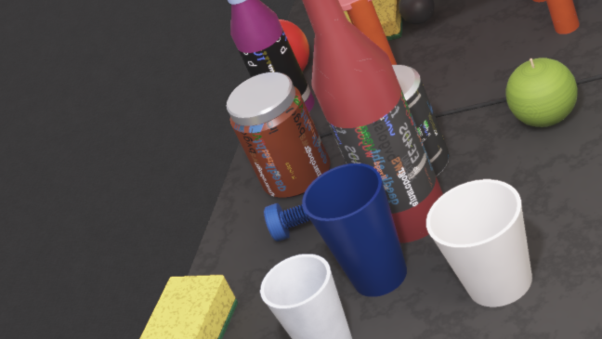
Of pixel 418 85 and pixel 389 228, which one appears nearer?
pixel 389 228

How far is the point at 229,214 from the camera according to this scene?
56.60 inches

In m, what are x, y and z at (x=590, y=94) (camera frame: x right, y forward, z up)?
(0.300, 1.371, 0.078)

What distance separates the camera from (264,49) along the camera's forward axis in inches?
57.78

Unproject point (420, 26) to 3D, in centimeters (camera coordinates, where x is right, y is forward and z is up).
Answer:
(14.3, 158.5, 17.2)

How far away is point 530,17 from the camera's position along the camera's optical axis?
1.516m

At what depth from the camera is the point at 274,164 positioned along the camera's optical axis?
54.53 inches

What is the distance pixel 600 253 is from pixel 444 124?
0.928ft

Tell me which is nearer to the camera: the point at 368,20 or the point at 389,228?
the point at 389,228

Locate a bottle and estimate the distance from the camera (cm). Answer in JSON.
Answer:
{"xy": [367, 105], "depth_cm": 119.7}

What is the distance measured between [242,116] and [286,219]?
0.115 metres

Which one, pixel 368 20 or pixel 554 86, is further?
pixel 368 20

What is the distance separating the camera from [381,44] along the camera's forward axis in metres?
1.430

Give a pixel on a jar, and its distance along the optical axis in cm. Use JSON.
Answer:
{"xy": [277, 134], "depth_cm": 136.1}

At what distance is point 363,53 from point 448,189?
0.710 ft

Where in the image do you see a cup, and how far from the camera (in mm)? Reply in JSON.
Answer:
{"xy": [490, 260], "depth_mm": 1141}

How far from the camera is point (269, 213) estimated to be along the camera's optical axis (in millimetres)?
1350

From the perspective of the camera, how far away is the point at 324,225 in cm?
119.2

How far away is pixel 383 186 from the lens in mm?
1204

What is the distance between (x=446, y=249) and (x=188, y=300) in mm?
281
